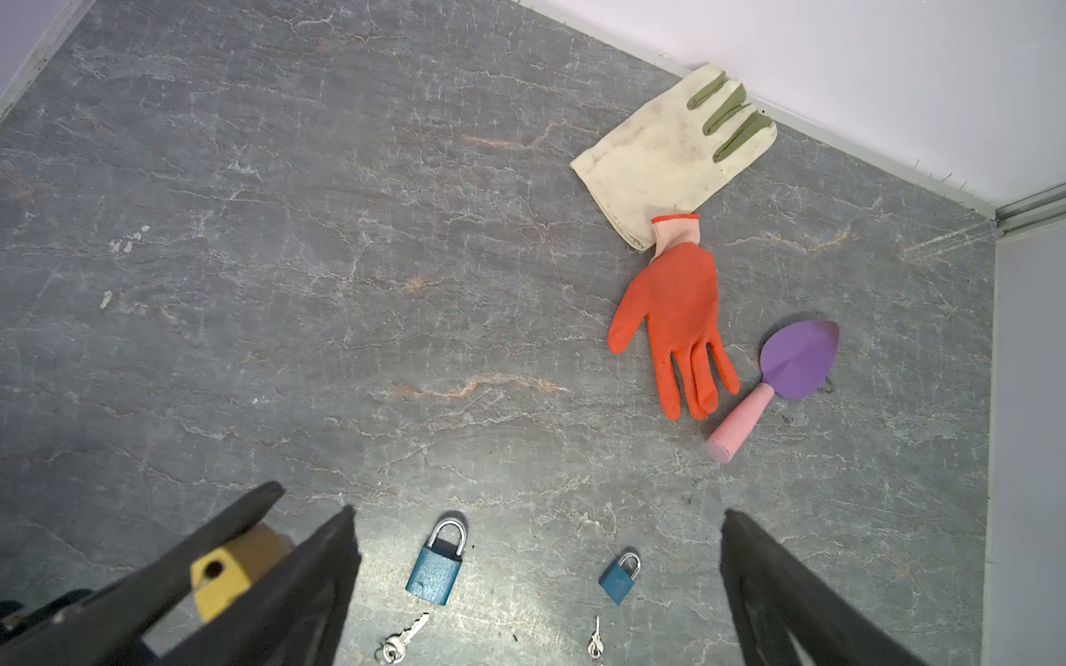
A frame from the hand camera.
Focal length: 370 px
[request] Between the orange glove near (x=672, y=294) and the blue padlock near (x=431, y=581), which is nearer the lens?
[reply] That would be the blue padlock.
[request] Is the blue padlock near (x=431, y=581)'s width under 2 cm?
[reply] Nope
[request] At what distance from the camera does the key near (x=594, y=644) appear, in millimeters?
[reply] It's about 342 mm away.
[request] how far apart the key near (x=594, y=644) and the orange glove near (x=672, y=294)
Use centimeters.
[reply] That's roughly 32.1 cm.
